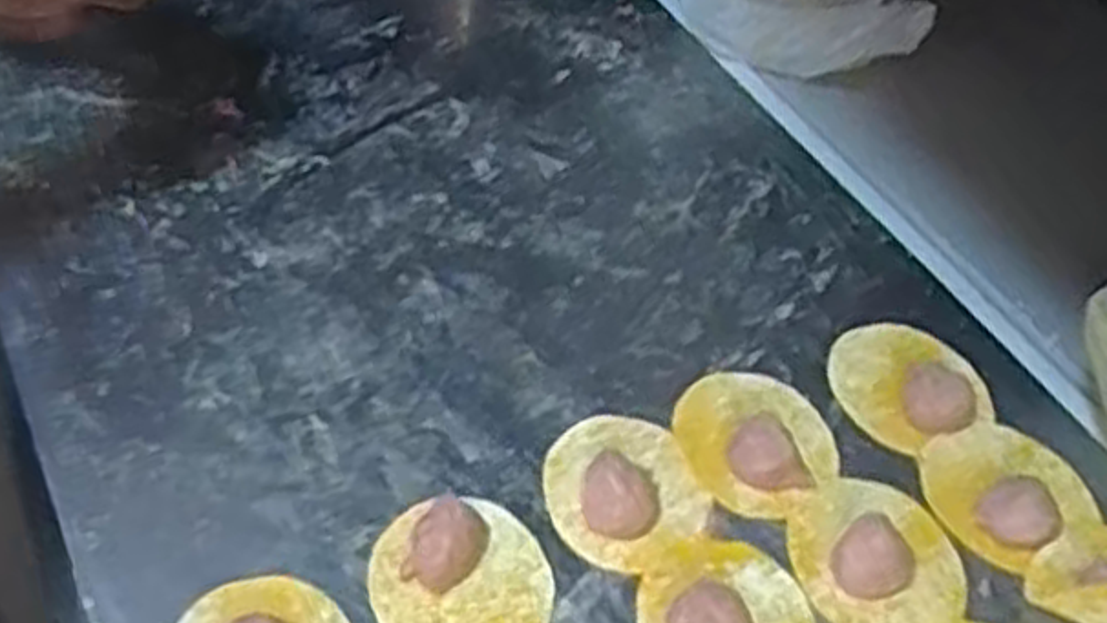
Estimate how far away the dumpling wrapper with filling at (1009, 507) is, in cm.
59.5
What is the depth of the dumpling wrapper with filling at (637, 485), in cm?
58.3
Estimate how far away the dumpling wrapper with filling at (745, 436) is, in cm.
60.9
